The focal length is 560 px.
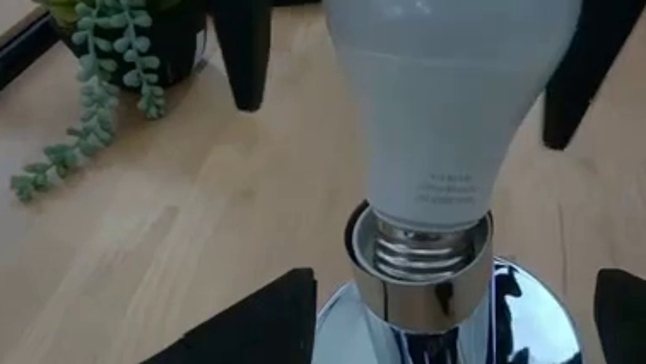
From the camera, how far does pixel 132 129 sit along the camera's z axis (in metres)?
0.386

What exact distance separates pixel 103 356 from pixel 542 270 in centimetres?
18.7

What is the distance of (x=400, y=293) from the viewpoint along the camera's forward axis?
0.430 ft

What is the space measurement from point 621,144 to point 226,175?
215 mm

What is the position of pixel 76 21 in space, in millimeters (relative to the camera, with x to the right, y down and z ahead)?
(-152, -100, 374)

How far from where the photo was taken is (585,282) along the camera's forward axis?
0.693ft

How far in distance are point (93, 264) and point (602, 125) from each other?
0.272 m

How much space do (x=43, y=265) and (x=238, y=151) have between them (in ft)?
0.378

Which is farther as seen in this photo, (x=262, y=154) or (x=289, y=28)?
(x=289, y=28)

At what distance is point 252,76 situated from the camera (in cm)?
13.5

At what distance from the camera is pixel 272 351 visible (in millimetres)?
82

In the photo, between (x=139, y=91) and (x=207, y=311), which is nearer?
(x=207, y=311)

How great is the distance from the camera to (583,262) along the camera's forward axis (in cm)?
21.9

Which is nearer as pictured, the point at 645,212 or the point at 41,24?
the point at 645,212

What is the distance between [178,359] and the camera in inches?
2.84

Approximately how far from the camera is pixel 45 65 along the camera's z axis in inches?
19.48

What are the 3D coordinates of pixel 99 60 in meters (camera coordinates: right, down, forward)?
(-0.137, -0.076, 0.372)

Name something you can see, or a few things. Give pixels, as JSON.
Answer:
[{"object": "white pear-shaped lightbulb", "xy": [452, 55]}]
